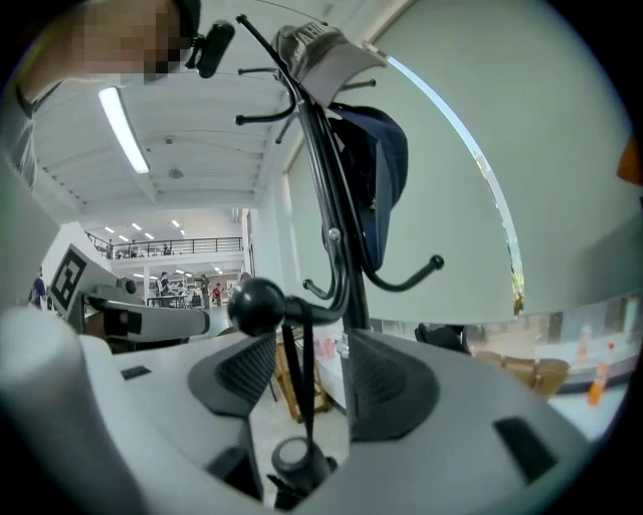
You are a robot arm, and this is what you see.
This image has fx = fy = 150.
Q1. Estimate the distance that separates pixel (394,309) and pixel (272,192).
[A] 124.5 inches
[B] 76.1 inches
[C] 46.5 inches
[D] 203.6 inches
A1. [B]

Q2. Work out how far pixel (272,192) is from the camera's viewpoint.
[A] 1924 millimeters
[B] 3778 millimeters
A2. [A]

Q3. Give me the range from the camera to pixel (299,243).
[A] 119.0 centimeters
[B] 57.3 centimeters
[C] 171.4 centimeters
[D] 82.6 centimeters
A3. [C]

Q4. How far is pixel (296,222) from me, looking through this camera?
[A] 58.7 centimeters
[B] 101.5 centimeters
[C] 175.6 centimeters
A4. [C]

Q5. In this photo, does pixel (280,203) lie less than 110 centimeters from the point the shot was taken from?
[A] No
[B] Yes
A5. [A]

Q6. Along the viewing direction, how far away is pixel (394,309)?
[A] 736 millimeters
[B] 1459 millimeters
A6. [A]

